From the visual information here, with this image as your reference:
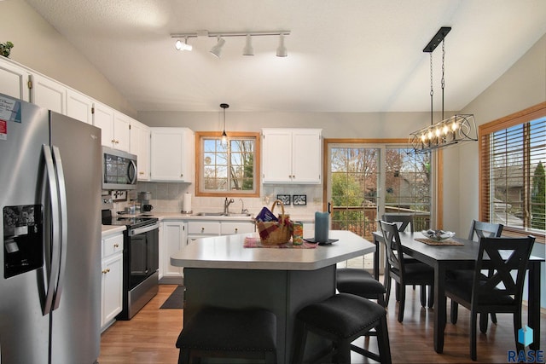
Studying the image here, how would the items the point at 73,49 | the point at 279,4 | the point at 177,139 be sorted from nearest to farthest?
the point at 279,4
the point at 73,49
the point at 177,139

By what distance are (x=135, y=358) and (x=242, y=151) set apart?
10.0ft

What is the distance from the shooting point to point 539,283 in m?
2.31

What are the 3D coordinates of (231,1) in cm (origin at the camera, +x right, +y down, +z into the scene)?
(-37, -162, 255)

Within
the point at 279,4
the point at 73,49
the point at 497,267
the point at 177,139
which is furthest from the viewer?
the point at 177,139

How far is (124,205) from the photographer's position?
3.99 m

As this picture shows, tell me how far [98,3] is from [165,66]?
0.94 metres

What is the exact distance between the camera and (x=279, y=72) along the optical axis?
3574mm

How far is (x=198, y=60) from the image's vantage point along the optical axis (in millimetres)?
3383

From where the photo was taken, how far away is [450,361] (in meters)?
2.18

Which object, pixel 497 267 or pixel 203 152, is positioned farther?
pixel 203 152

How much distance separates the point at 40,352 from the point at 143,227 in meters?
1.61

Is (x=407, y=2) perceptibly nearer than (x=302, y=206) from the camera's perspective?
Yes

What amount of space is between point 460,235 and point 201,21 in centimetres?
455

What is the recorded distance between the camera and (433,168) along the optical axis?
4.43m

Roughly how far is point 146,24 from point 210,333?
2903 mm

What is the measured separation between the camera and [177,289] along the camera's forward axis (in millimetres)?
3674

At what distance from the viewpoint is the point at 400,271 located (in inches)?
108

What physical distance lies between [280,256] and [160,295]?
2.57 metres

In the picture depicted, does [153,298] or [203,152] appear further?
[203,152]

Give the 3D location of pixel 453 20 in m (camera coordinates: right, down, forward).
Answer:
(1.72, -1.54, 2.71)

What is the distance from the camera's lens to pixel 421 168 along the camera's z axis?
176 inches

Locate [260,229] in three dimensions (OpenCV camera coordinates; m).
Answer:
(-0.08, 0.31, 1.86)
